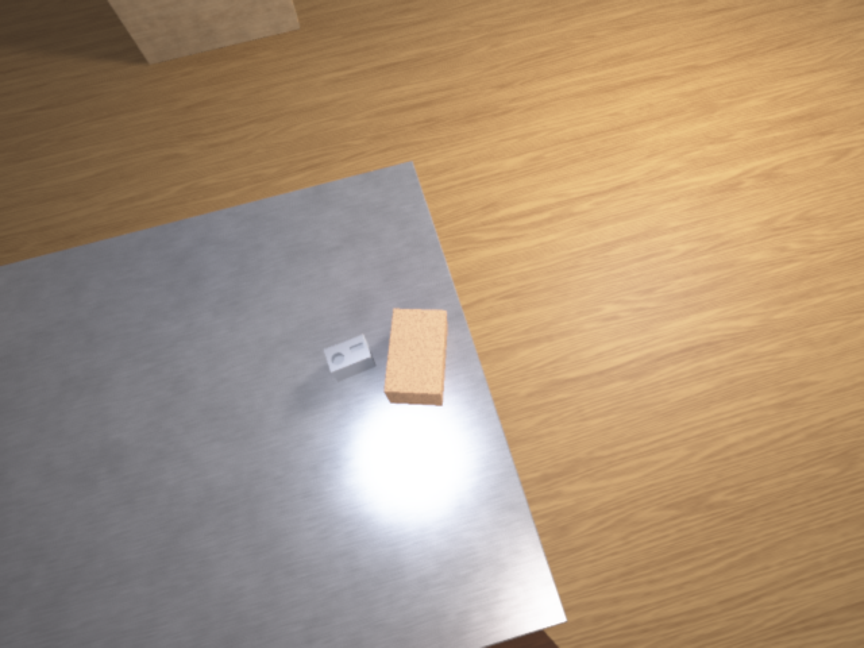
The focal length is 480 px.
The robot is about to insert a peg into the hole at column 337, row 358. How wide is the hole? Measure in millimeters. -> 21 millimetres
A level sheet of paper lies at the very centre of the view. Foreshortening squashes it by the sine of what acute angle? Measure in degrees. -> 65°
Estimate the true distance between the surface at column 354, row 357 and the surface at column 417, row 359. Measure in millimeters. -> 105 millimetres
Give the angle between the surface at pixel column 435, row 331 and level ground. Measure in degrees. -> 0°
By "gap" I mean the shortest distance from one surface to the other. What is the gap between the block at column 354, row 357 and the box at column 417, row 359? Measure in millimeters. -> 30 millimetres
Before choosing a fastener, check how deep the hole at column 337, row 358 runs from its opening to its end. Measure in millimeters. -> 13 millimetres
